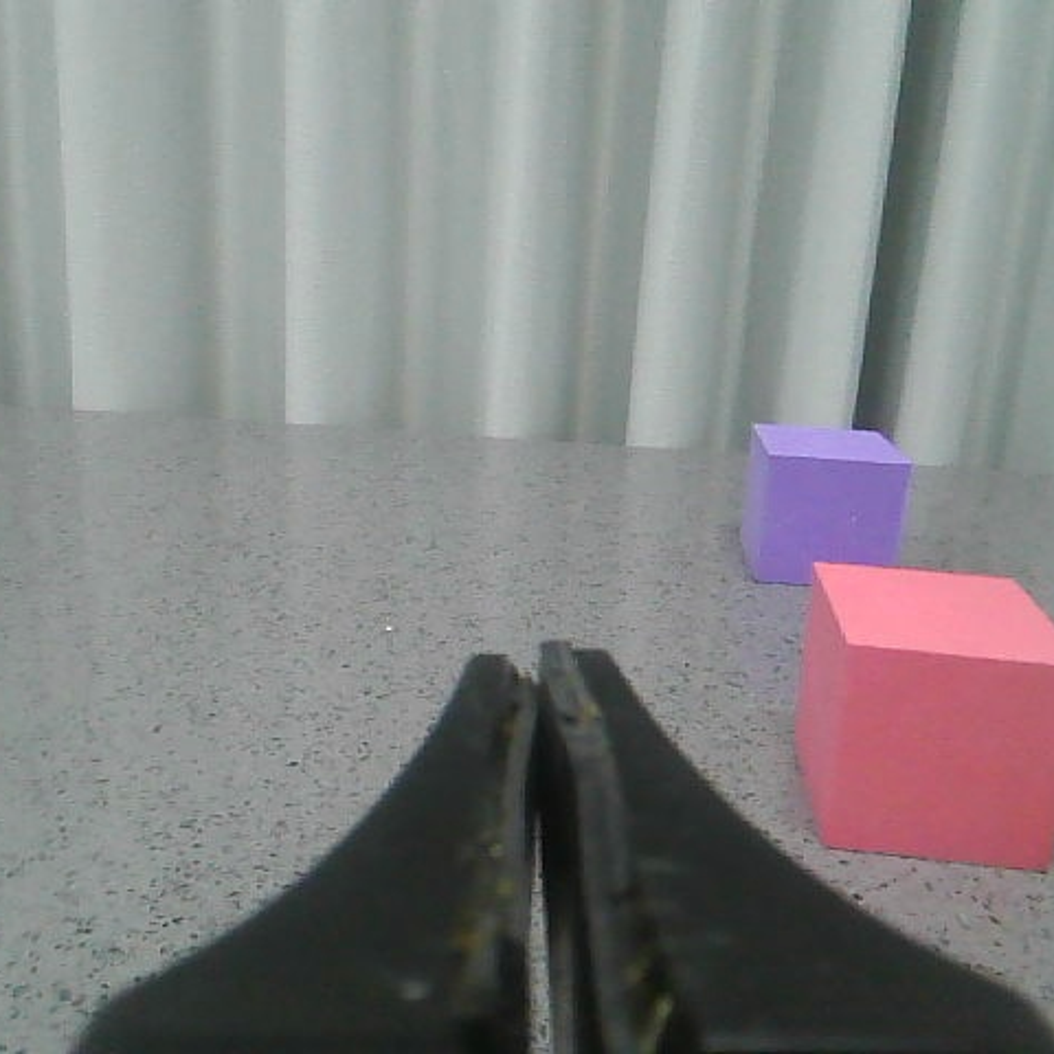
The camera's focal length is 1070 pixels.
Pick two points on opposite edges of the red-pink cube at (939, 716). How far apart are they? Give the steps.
Actual size ≈ 8.3 cm
Endpoints: (924, 855), (955, 573)
Apparent size = sqrt((955 - 924)^2 + (855 - 573)^2) = 284 px
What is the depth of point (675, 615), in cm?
44.1
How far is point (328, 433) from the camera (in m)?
0.705
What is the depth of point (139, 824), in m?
0.288
